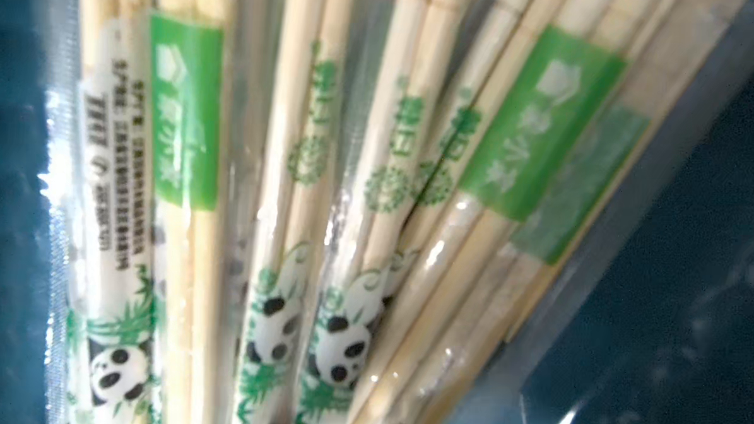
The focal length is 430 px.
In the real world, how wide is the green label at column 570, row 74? 1.2cm
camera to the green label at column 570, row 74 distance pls 6.4cm
